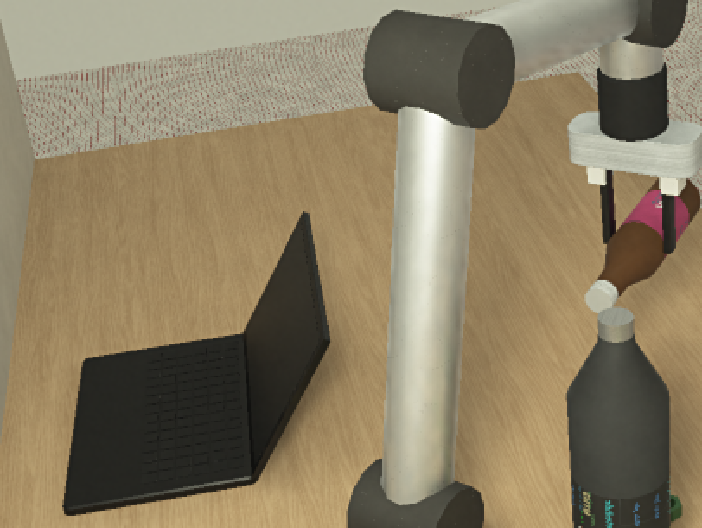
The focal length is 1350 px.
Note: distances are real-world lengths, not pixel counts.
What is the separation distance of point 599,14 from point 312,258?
1.637 feet

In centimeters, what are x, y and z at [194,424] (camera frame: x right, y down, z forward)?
(-17.8, 18.4, 157.4)

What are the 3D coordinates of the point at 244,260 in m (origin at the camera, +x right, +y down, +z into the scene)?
(-0.150, -0.005, 1.937)

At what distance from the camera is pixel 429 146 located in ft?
3.463

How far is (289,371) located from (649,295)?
1.703ft

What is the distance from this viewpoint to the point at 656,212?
4.745 feet

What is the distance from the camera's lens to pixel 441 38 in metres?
1.026

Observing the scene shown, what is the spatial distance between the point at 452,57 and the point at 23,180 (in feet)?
4.265

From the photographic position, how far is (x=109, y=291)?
1903 millimetres

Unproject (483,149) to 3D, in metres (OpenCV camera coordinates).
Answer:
(0.214, -0.185, 2.175)

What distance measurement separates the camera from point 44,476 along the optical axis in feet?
5.065

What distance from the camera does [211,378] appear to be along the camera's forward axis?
165.4cm

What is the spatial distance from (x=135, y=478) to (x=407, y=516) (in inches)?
17.74

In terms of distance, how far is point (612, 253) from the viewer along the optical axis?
1407 mm

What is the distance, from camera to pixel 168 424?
5.180ft

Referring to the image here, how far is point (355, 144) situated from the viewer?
225.1cm
